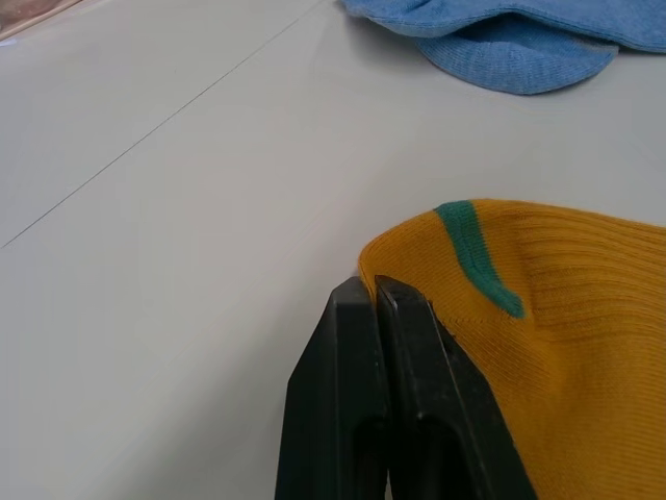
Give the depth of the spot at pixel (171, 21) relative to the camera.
22.5 centimeters.

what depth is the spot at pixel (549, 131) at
14.5 centimeters.

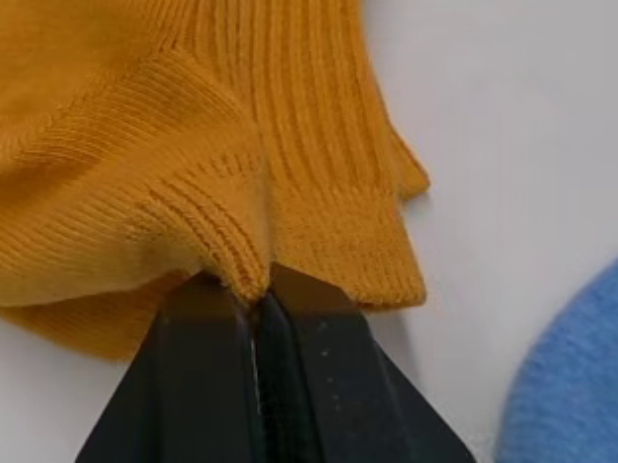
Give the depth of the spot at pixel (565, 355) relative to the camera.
15.9 centimeters.

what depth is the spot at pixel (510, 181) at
16.9 centimeters.

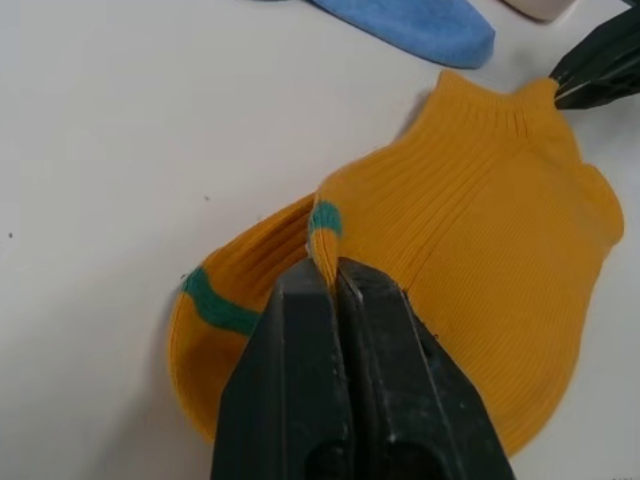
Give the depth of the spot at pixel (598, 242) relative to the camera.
21.6 centimeters.

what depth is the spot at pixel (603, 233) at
22.4 centimeters.

